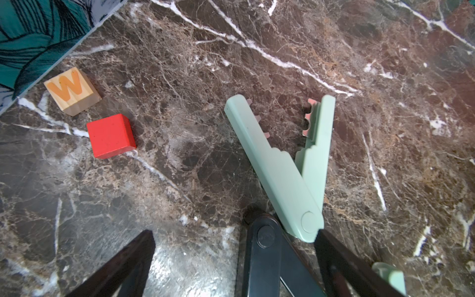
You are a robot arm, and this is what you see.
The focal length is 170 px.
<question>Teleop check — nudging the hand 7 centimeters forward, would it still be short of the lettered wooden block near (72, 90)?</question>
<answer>Yes</answer>
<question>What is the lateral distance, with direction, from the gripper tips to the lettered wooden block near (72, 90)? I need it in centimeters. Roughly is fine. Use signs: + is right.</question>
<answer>-14</answer>
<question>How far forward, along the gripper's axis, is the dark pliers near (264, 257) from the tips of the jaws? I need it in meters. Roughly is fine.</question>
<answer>0.02</answer>
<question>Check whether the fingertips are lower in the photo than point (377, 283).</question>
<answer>No</answer>
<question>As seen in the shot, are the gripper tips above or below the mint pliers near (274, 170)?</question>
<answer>Below</answer>
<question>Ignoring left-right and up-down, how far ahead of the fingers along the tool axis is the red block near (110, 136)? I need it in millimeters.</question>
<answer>71</answer>
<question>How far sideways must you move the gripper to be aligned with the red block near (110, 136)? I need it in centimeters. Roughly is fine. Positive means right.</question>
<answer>-11</answer>
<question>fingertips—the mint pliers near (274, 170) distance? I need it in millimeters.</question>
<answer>73</answer>
